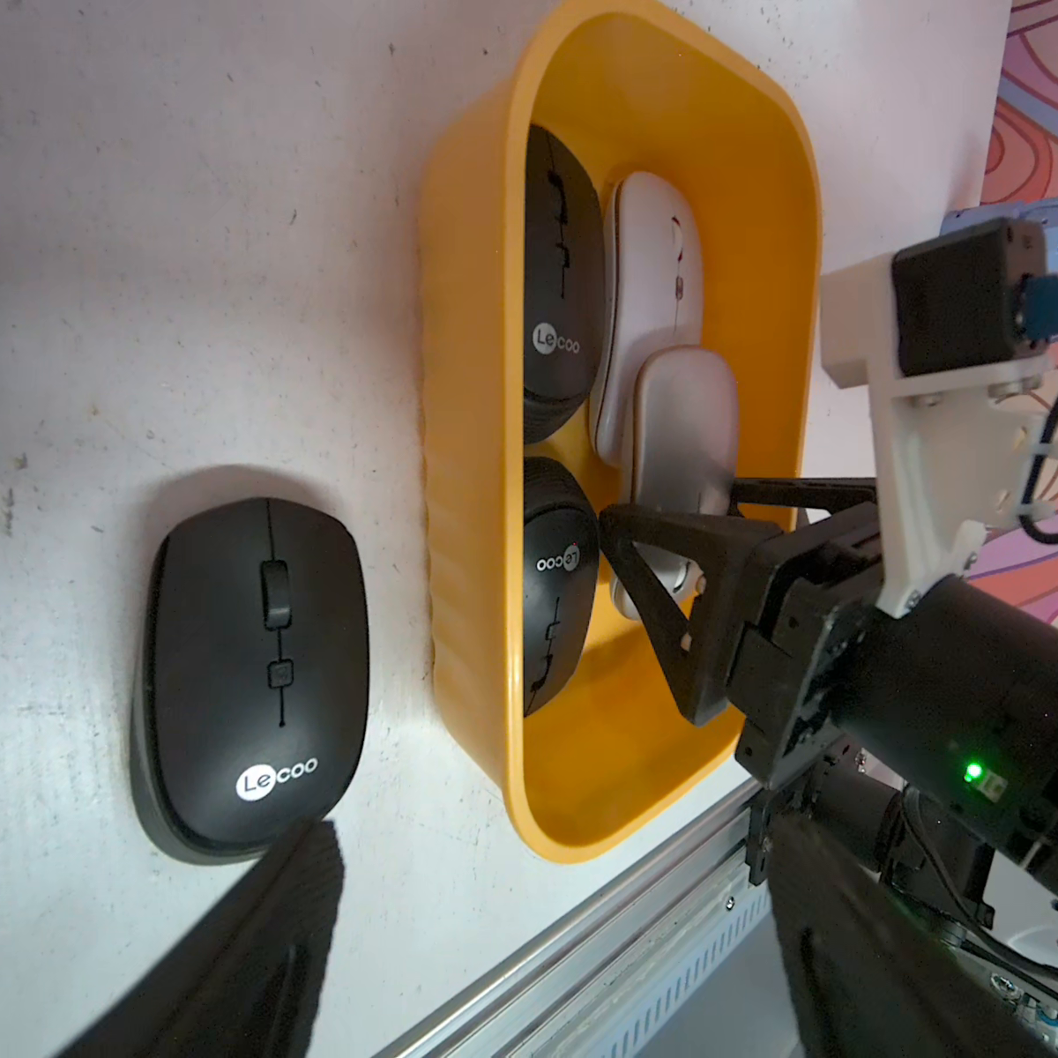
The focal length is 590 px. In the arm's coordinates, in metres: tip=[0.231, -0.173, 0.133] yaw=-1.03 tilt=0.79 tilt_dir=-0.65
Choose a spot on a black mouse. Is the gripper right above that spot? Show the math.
Black mouse: at (257, 641)
Spot straight below the gripper: (315, 664)
Error right in the picture ≈ -0.013 m
Error up in the picture ≈ 0.009 m
Picture right, in the arm's axes = (cos(yaw), sin(yaw)) = (cos(-1.03), sin(-1.03)) = (0.515, -0.857)
Picture up, in the arm's axes = (-sin(yaw), cos(yaw)) = (0.857, 0.515)
Move = error right × picture right + error up × picture up = -0.013 × (0.515, -0.857) + 0.009 × (0.857, 0.515) = (0.001, 0.016) m
New position = tip + move = (0.231, -0.173) + (0.001, 0.016) = (0.232, -0.157) m
Distance to move = √(0.001² + 0.016²) = 0.016 m
Lined up (within 0.02 m)? 0.016 < 0.02, so yes
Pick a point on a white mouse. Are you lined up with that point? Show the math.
White mouse: at (650, 229)
Spot straight below the gripper: (315, 664)
Error right in the picture ≈ 0.140 m
Error up in the picture ≈ 0.125 m
Picture right, in the arm's axes = (cos(yaw), sin(yaw)) = (cos(-1.03), sin(-1.03)) = (0.515, -0.857)
Picture up, in the arm's axes = (-sin(yaw), cos(yaw)) = (0.857, 0.515)
Move = error right × picture right + error up × picture up = 0.140 × (0.515, -0.857) + 0.125 × (0.857, 0.515) = (0.179, -0.056) m
New position = tip + move = (0.231, -0.173) + (0.179, -0.056) = (0.410, -0.229) m
Distance to move = √(0.179² + (-0.056)²) = 0.188 m
Lined up (within 0.02 m)? 0.188 ≥ 0.02, so no
